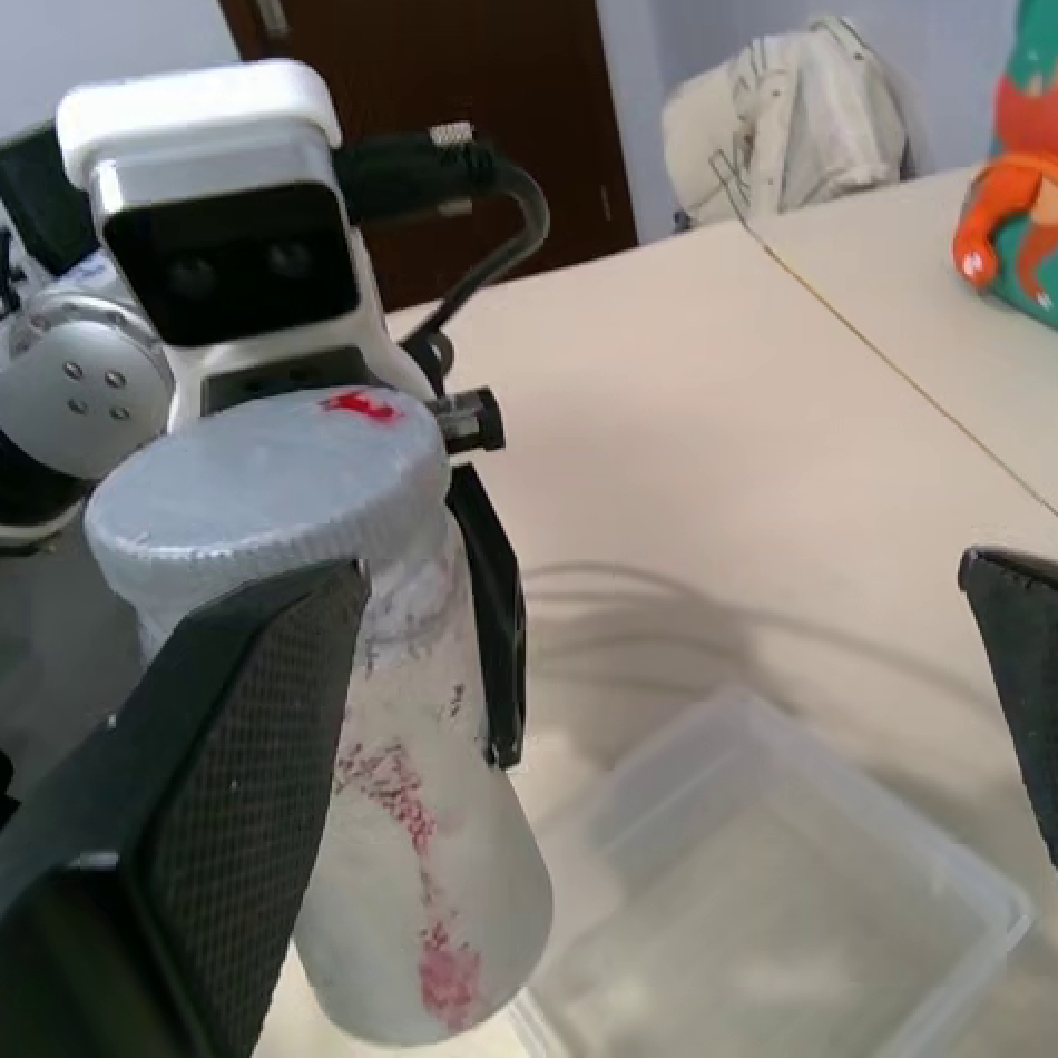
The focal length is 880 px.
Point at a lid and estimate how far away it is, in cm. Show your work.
Pixel: (281, 484)
Edges: (87, 531), (447, 459)
Span in pixels = sqrt((447 - 87)^2 + (531 - 459)^2) = 367 px
Real span ≈ 5.1 cm
Distance = focal length * real span / span in pixels = 880 * 5.1 / 367 = 12.2 cm
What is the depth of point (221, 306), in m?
0.176
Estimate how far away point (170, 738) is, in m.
0.062
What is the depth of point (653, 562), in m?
0.385
